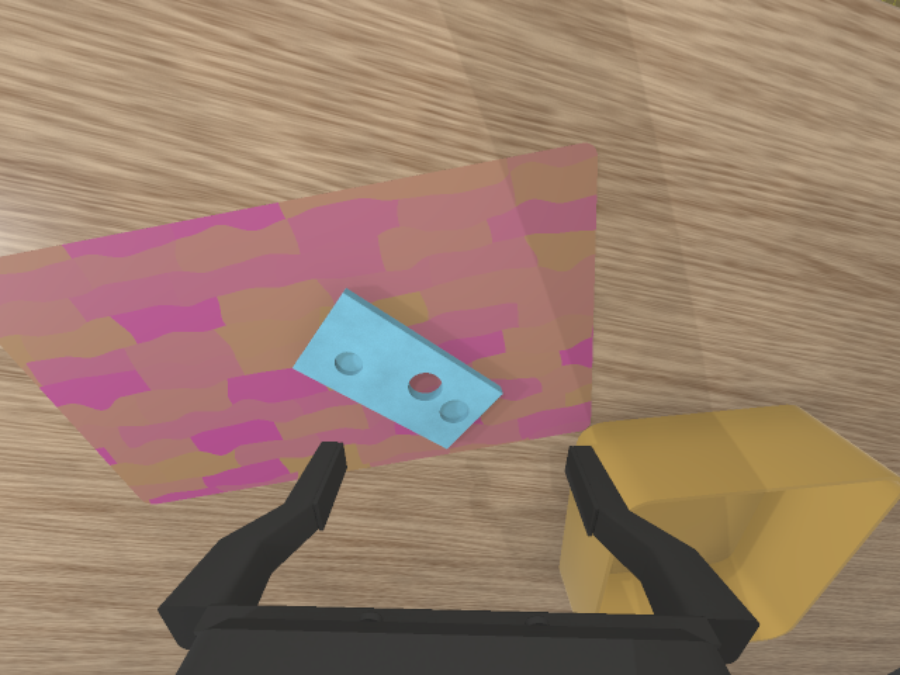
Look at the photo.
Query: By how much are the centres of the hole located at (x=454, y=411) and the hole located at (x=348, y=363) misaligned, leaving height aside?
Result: roughly 9.7 centimetres
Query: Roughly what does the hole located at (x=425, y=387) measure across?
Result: roughly 2.8 centimetres
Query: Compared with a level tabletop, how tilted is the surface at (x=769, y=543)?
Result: roughly 90°
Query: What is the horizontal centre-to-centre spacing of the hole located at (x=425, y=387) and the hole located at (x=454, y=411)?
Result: roughly 3.6 centimetres
